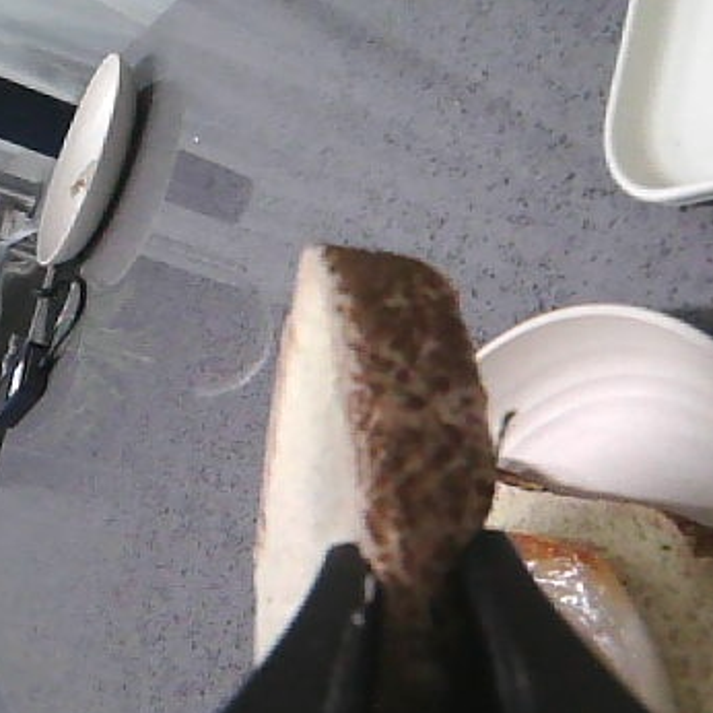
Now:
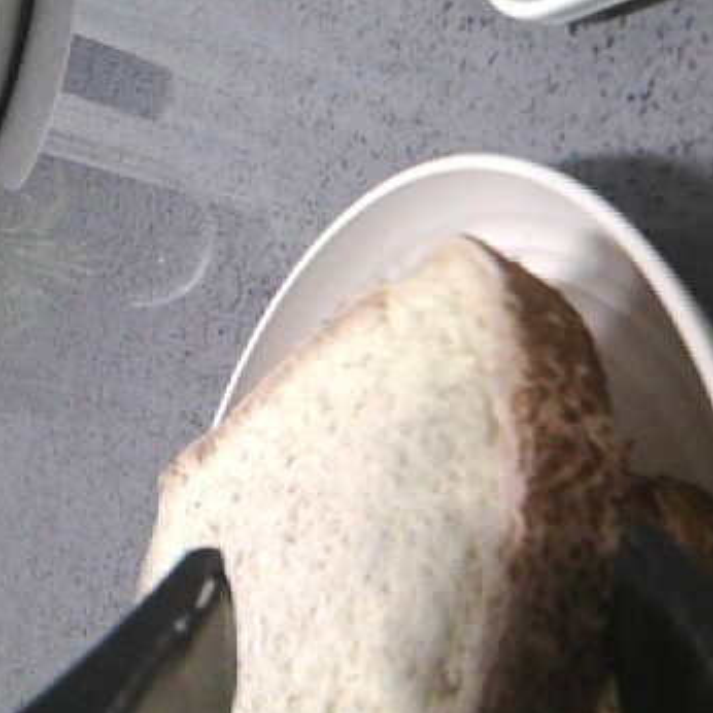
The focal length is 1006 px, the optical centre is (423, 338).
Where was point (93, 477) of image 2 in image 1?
[210, 551]
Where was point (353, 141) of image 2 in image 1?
[482, 275]
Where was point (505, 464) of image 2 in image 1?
[669, 537]
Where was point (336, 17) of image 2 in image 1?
[467, 172]
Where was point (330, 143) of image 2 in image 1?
[460, 274]
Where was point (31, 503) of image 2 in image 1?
[140, 574]
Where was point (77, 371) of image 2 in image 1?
[192, 455]
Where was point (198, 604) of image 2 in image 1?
on the gripper
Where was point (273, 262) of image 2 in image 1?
hidden
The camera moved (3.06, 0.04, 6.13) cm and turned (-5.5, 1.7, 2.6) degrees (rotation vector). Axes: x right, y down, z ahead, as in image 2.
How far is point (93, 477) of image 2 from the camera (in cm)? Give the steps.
Same point in image 1: (210, 551)
Lens distortion: small
With the camera's turn undone = (210, 551) rotated by (5.5, -1.7, -2.6) degrees = (190, 463)
Parallax in x = 190 − 93 = 97 px
Pixels from centre = 190 − 423 = -233 px
Depth = (focal length × move right − pixels from centre × move ahead) ÷ parallax = (1006 × 3.06 − (-233) × 6.13) ÷ 97 = (3078.36 − (-1428.29)) ÷ 97 = 4506.65 ÷ 97 = 46.5 cm
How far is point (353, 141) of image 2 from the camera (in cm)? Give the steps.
Same point in image 1: (482, 275)
Lens distortion: small
With the camera's turn undone = (482, 275) rotated by (5.5, -1.7, -2.6) degrees = (447, 175)
Parallax in x = 447 − 353 = 94 px
Pixels from centre = 447 − 423 = 24 px
Depth = (focal length × move right − pixels from centre × move ahead) ÷ parallax = (1006 × 3.06 − 24 × 6.13) ÷ 94 = (3078.36 − 147.12) ÷ 94 = 2931.24 ÷ 94 = 31.2 cm
